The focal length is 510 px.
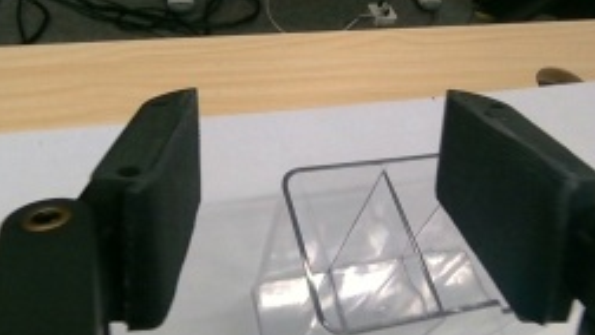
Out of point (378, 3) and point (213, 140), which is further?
point (378, 3)

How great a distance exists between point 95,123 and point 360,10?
4.171 feet

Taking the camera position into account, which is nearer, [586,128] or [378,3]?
[586,128]

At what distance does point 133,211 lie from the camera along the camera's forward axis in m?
0.07

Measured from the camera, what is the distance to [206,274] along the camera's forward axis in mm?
268

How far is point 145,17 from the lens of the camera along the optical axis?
1.31 metres

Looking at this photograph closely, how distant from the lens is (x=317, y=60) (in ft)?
1.33

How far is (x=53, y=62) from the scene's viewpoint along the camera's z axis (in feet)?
1.17

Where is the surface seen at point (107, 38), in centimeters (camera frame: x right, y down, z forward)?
(-47.3, -32.0, 124.0)

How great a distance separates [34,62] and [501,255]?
0.35m

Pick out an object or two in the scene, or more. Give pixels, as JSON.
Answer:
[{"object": "box", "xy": [376, 314]}]

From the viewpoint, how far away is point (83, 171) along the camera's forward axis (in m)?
0.29

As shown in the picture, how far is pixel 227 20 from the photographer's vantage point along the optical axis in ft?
4.44

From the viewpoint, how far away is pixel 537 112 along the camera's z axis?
38.2 cm

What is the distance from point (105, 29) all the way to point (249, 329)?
3.871 ft

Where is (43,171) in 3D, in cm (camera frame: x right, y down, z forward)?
(-14.3, 0.2, 28.5)

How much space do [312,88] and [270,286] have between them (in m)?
0.17

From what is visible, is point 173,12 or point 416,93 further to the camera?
point 173,12
